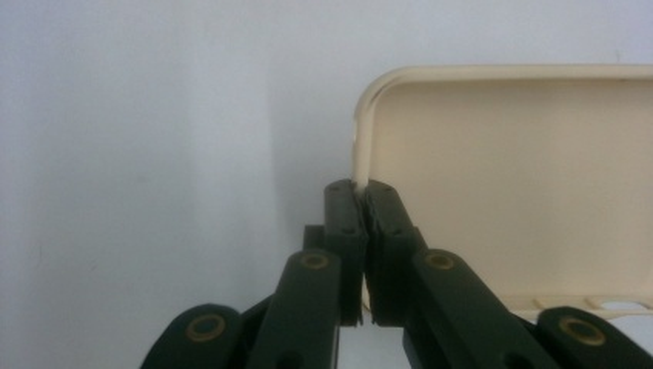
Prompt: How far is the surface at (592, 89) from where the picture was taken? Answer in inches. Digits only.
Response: 4.8

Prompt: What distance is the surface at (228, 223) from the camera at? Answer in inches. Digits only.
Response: 5.8

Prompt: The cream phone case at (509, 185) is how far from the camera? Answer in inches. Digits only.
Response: 5.2

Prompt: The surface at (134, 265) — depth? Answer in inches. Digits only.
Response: 5.4

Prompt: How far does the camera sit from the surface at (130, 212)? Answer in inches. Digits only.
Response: 5.5

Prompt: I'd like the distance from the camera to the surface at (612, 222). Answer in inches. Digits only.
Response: 5.4

